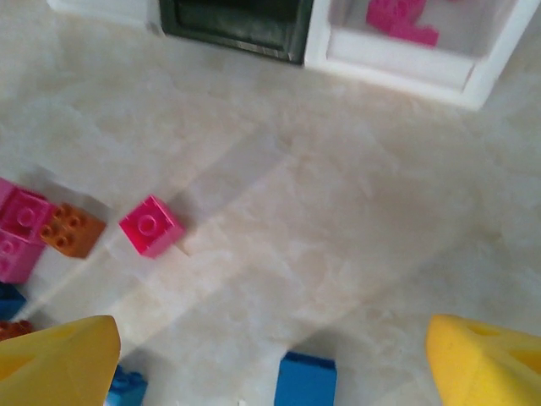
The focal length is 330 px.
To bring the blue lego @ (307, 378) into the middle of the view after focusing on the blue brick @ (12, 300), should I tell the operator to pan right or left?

Right

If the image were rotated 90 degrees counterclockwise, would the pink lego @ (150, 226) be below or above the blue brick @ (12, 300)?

Above

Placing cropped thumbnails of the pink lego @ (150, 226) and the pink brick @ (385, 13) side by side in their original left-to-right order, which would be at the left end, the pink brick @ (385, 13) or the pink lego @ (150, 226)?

The pink lego

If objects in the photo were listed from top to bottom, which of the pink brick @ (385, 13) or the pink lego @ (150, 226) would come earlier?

The pink brick

